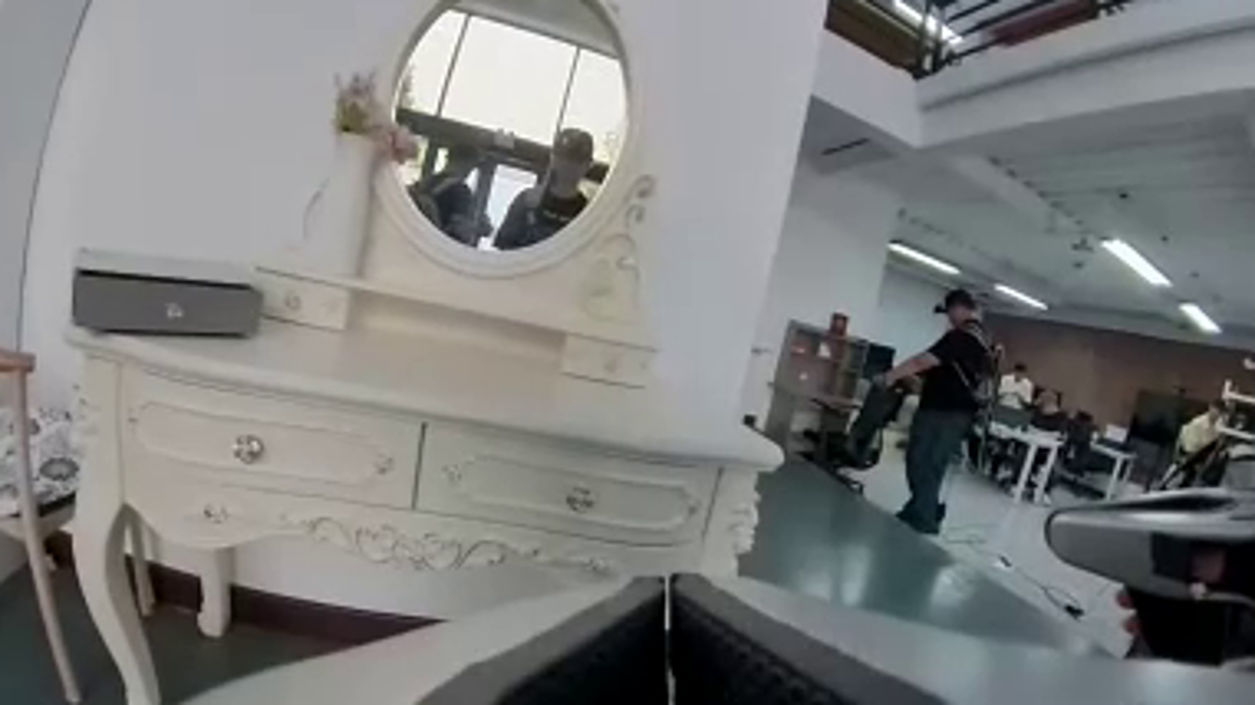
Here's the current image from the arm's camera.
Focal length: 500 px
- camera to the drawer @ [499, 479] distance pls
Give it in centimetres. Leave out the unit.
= 58.7
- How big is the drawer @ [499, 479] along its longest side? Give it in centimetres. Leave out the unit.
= 37.8
